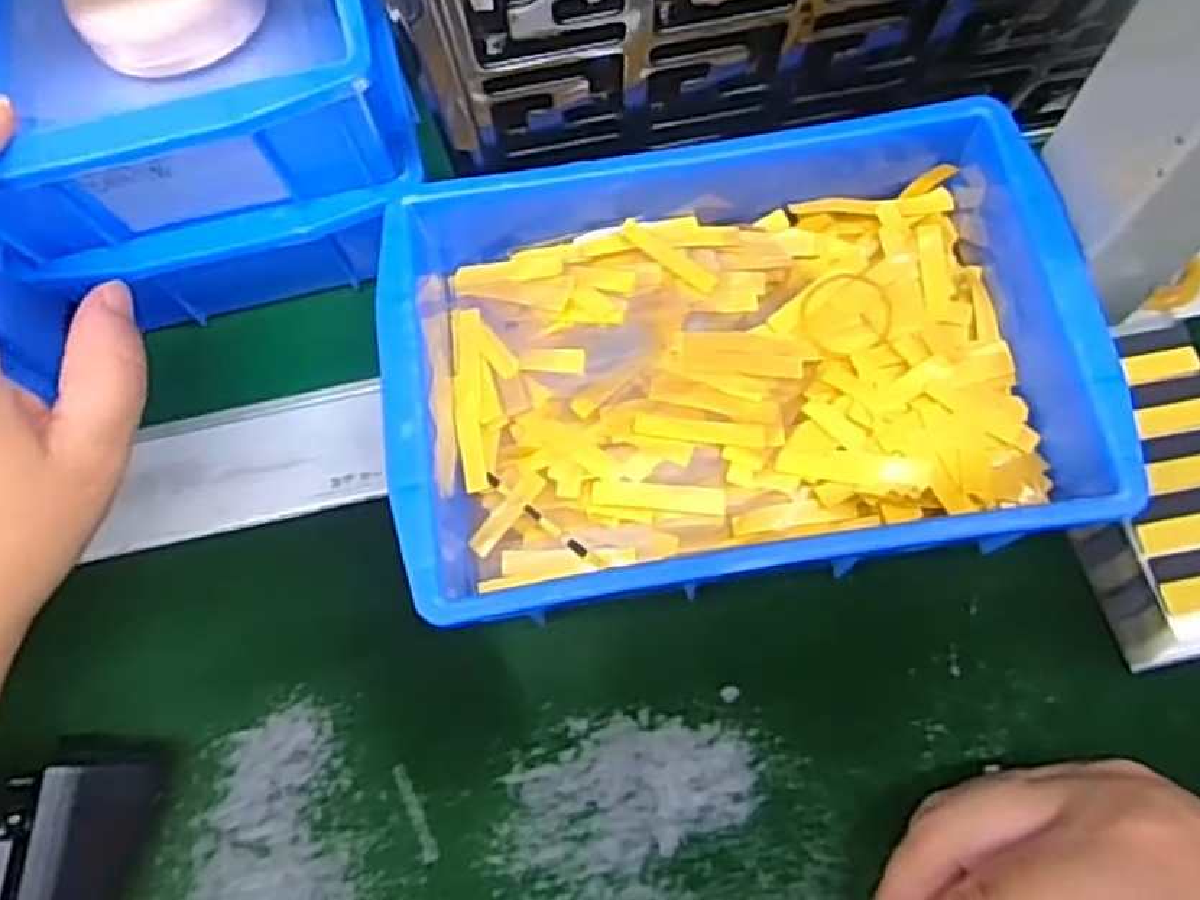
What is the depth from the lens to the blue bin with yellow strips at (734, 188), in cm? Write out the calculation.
Opposite edges: (383, 419), (1104, 308)
Actual size across the view ≈ 23.1 cm
Size in the image = √((1104 − 383)² + (419 − 308)²) = 729 px
Focal length ≈ 970 px
Depth = focal length × actual size ÷ size in the image = 970 × 23.1 ÷ 729 = 30.7 cm
